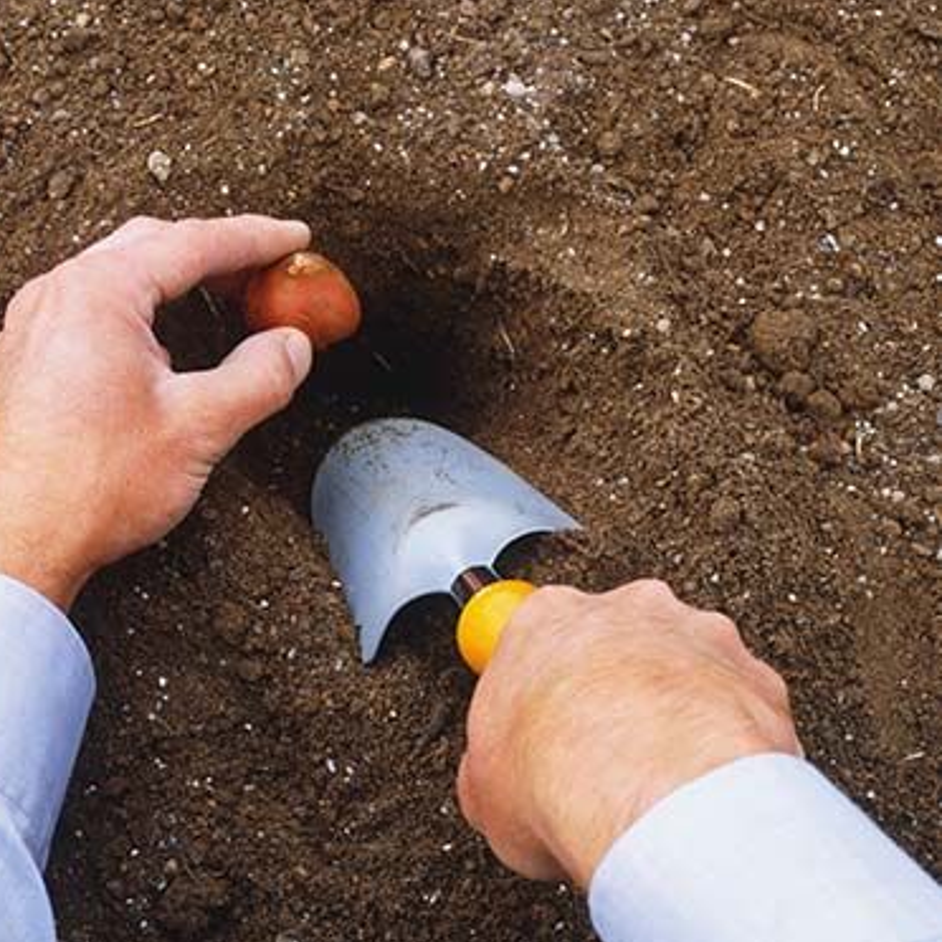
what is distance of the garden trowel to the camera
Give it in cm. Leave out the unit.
103.5

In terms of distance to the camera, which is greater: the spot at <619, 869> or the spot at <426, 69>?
spot at <426, 69>

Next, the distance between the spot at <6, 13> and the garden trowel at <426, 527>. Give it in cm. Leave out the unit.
32.2

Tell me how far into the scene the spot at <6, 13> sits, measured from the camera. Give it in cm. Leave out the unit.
114.6

